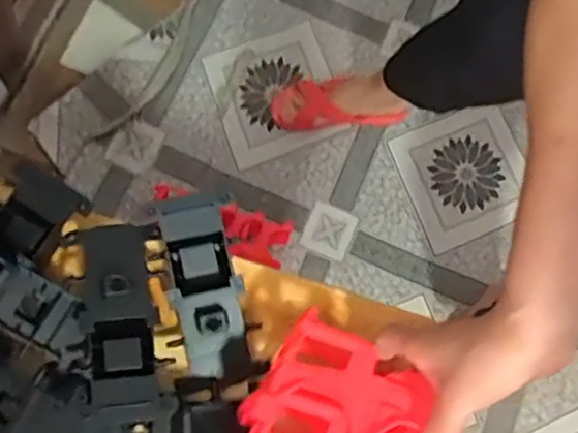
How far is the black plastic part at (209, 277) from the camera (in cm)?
51.2
